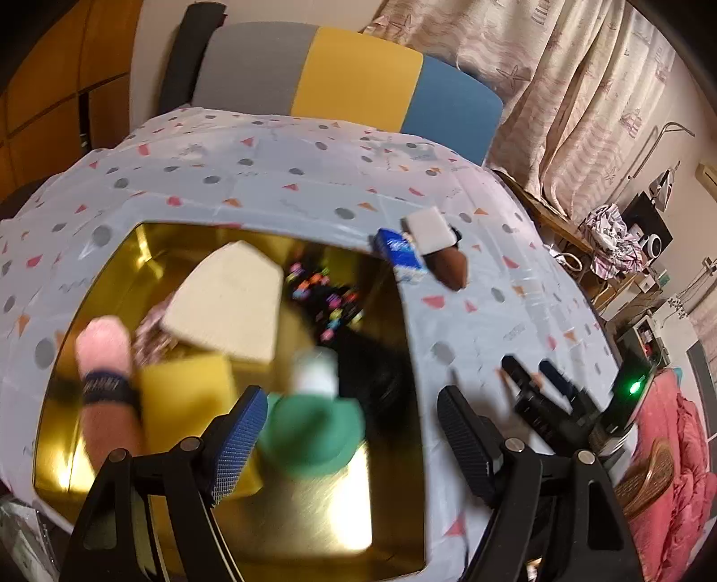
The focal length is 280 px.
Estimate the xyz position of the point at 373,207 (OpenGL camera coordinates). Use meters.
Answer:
(0.035, 0.177, -0.437)

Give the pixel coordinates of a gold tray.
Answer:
[112, 269]

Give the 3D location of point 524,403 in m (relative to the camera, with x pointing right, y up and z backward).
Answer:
(0.137, -0.072, -0.180)

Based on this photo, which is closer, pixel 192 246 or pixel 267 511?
pixel 267 511

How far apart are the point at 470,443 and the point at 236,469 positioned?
7.9 cm

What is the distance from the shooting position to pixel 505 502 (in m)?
0.048

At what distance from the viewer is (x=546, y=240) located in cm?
99.3

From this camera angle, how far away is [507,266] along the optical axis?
47.3 centimetres

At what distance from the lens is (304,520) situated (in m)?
0.157

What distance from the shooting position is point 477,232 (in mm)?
517

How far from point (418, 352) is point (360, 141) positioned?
2.211 ft

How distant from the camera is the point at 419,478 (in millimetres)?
154

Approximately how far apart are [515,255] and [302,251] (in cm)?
44.5

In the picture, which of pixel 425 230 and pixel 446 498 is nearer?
pixel 446 498

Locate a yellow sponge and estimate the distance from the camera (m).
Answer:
(188, 394), 0.156 m

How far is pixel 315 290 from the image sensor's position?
245 mm

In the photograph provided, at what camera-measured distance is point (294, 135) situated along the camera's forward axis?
0.514 metres

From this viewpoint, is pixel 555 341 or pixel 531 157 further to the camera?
pixel 531 157

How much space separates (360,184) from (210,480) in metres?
0.554
